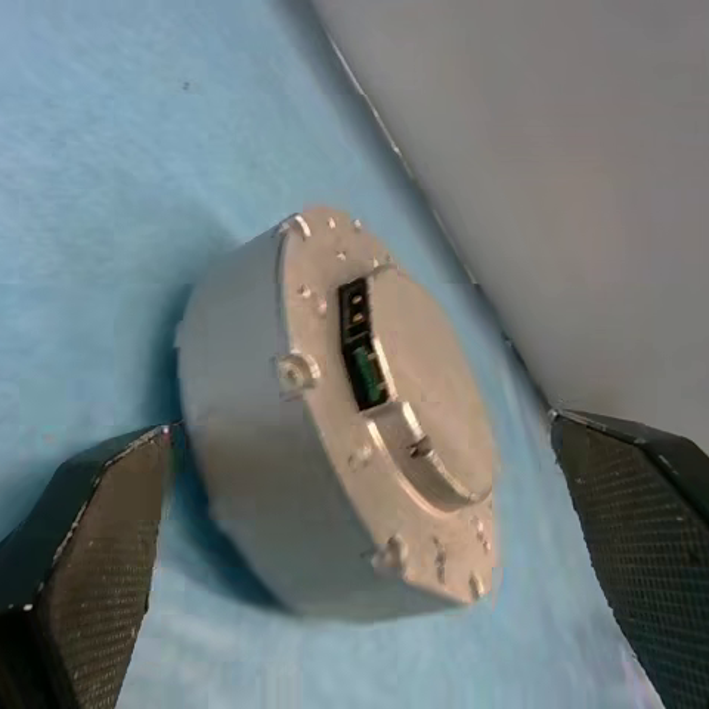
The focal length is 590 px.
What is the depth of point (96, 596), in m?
0.072
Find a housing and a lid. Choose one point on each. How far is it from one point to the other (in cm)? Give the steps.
Housing: at (260, 429), depth ≈ 11.0 cm
Lid: at (414, 401), depth ≈ 12.2 cm
Gap across the image ≈ 3.1 cm
Depth gap = 12.2 - 11.0 = 1.2 cm
Total distance = √(gap across the image² + depth gap²) = √(3.1² + 1.2²) = 3.3 cm
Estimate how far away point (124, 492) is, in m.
0.081
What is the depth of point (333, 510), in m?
0.107
